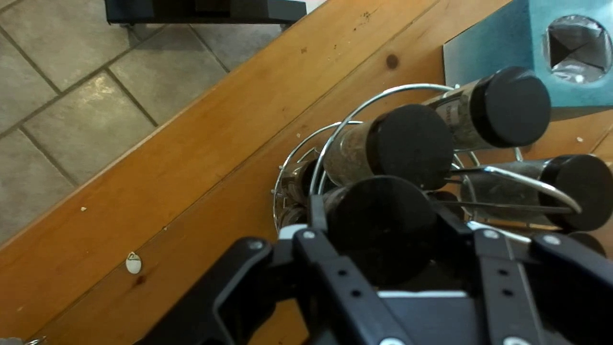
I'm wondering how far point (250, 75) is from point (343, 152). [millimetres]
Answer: It comes to 220 mm.
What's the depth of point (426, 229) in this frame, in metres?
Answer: It's 0.14 m away.
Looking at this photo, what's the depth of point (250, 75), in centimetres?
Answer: Its depth is about 39 cm.
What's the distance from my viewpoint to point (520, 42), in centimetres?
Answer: Roughly 34 cm.
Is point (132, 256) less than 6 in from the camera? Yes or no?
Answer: No.
